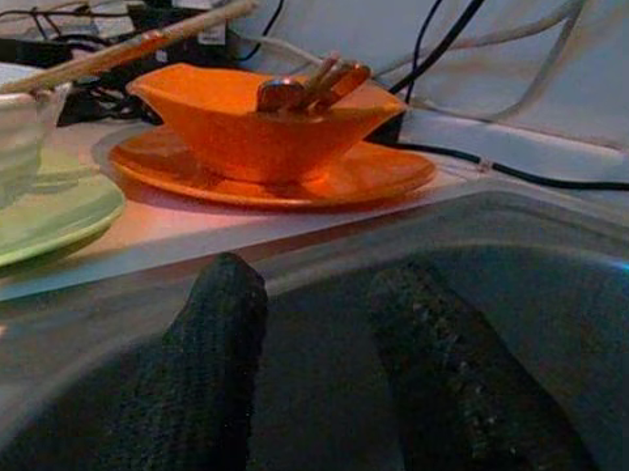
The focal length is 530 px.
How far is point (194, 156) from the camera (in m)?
0.351
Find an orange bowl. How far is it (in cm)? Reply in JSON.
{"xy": [277, 157], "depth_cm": 31.3}
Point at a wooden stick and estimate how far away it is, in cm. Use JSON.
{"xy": [149, 42], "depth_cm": 20.7}
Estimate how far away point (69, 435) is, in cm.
16.1
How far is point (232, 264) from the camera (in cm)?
10.0
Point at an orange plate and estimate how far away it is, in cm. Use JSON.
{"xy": [373, 173], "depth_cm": 35.2}
